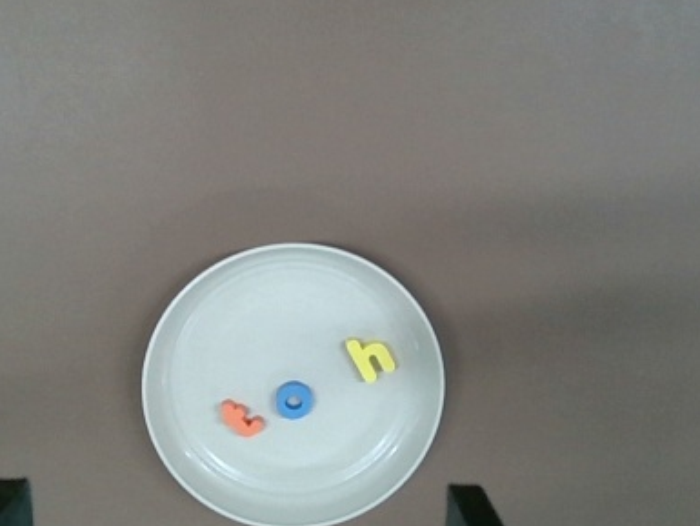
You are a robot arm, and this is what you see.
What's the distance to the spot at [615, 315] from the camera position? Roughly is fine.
501 mm

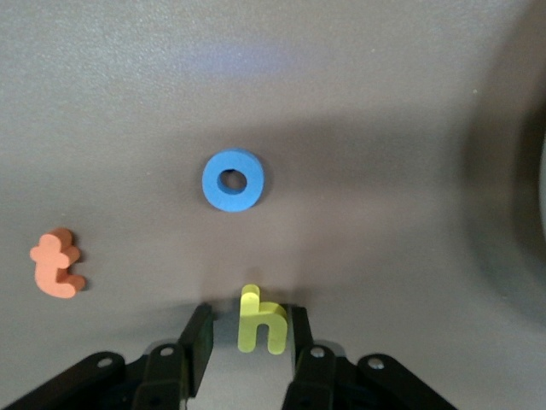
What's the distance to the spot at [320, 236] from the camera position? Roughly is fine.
147 mm

